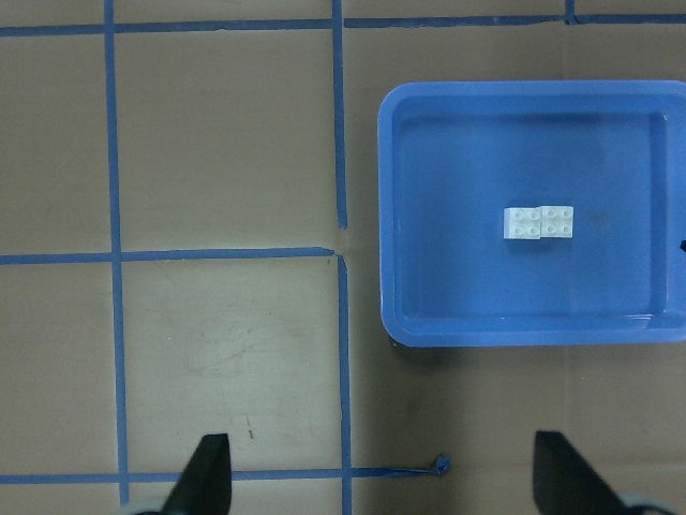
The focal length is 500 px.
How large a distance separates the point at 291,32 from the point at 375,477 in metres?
0.48

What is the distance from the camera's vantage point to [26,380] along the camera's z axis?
53.3 centimetres

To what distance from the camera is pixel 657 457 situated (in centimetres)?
53.8

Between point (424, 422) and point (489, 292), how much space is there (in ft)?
0.51

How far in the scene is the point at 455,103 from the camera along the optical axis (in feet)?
1.68

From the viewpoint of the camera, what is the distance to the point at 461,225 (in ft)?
1.74

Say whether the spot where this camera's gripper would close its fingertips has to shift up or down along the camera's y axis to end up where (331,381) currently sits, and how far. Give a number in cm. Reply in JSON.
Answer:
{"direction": "down", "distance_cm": 7.3}

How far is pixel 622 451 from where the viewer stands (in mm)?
538

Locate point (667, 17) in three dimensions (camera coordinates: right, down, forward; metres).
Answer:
(0.343, -0.258, 0.527)

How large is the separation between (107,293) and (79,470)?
7.66 inches

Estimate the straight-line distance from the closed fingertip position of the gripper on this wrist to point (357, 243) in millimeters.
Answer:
378

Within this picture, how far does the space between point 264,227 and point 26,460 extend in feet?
1.18

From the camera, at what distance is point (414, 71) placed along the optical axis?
0.53 metres

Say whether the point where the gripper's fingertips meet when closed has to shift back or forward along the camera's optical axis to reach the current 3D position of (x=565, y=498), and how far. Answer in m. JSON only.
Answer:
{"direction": "back", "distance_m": 0.036}

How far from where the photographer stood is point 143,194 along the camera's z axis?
0.53m

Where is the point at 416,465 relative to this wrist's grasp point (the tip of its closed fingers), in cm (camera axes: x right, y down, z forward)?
(6.4, 16.5, 37.7)

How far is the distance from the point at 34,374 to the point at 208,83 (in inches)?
14.32

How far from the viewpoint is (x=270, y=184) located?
529 mm

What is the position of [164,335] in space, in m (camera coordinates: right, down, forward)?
(-0.194, 0.081, 0.533)

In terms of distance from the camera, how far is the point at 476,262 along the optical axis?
20.92 inches

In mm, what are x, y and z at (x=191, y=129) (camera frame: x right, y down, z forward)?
(-164, -138, 528)

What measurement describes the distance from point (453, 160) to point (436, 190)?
3.7cm
